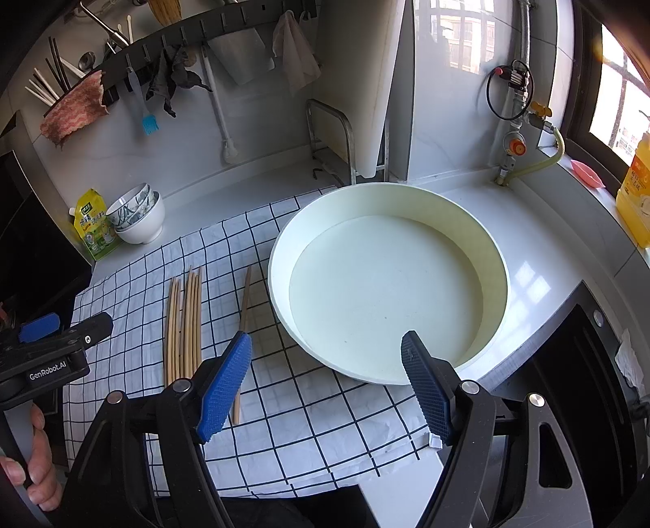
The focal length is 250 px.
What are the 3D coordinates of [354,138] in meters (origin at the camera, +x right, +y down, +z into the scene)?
(0.045, -0.219, 0.353)

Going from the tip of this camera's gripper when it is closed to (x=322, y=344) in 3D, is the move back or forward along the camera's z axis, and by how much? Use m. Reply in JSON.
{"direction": "forward", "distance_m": 0.146}

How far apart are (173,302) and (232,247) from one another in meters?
0.141

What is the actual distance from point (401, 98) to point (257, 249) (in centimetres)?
34.8

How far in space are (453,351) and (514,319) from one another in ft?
0.441

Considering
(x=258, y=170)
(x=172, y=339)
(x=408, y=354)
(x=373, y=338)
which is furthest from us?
(x=258, y=170)

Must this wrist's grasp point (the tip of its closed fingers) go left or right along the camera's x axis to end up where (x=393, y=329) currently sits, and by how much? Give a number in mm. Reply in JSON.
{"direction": "right", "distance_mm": 77}

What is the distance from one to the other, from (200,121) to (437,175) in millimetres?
510

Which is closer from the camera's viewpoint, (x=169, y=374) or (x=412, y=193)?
(x=169, y=374)

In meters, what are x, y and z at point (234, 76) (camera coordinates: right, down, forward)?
(-0.181, -0.396, 0.349)

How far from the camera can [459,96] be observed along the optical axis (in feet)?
0.995

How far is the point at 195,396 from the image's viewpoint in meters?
0.070

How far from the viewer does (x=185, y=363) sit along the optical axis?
28.5 cm

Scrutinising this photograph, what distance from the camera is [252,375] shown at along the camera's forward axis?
0.932 feet

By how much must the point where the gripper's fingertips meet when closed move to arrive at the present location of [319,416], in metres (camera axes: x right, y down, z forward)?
(-0.008, 0.119, 0.117)

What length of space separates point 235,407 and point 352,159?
0.405 meters

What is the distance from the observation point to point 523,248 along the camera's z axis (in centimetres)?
35.6

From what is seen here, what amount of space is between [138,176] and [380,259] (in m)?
0.567

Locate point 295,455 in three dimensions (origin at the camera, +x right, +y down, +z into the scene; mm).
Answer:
(-34, 194, 219)

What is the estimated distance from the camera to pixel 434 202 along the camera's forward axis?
33.9 centimetres

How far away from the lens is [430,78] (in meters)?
0.269

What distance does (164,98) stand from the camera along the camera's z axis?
31.6 cm

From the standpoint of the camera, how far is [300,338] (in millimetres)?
225

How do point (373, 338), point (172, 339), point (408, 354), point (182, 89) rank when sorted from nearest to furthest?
point (408, 354) < point (373, 338) < point (172, 339) < point (182, 89)

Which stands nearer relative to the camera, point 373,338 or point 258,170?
point 373,338

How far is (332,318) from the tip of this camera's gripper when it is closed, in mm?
166

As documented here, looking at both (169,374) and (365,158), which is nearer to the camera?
(169,374)
